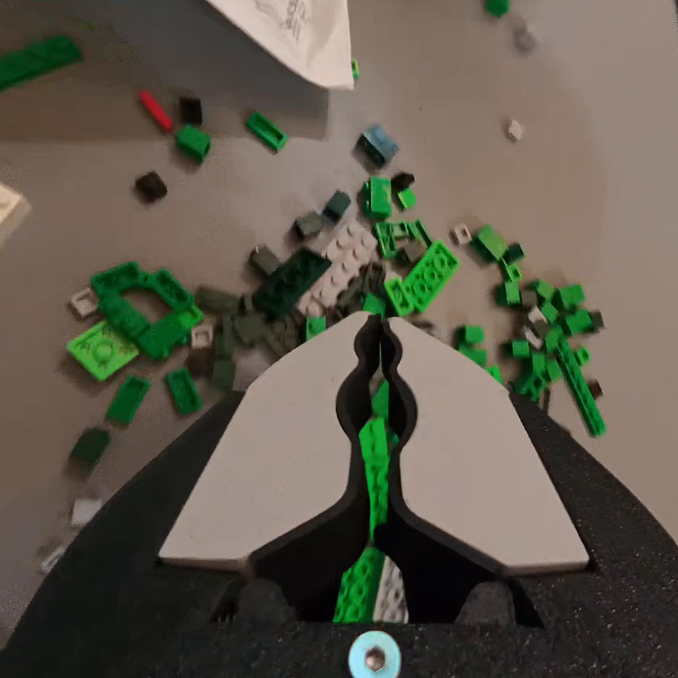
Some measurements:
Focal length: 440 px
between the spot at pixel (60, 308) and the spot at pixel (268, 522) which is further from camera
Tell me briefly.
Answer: The spot at pixel (60, 308).
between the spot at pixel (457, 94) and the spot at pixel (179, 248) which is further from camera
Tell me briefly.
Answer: The spot at pixel (457, 94).
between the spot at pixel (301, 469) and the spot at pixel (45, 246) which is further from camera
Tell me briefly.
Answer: The spot at pixel (45, 246).
